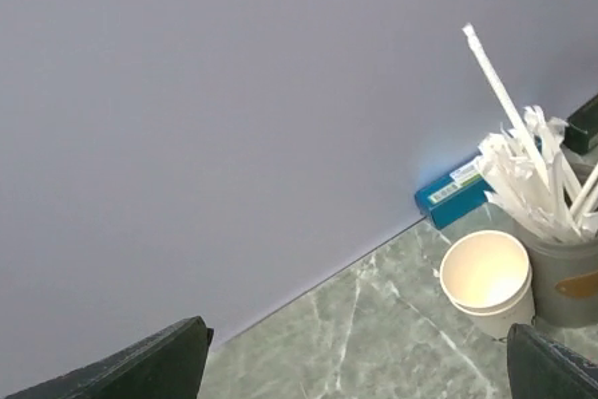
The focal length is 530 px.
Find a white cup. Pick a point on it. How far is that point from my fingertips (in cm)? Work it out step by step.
Where the fingertips would meet: at (354, 332), depth ≈ 14.9 cm
White cup: at (486, 269), depth ≈ 52.6 cm
Forward = object depth - fingertip depth = 52.6 - 14.9 = 37.7 cm
Right of the fingertips ≈ 11.7 cm
Down from the fingertips ≈ -1.8 cm
Distance = √(forward² + right² + down²) = √(37.7² + 11.7² + (-1.8)²) = 39.5 cm
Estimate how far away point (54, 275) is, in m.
0.561
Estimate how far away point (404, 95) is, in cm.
62.5
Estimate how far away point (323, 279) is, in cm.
75.0
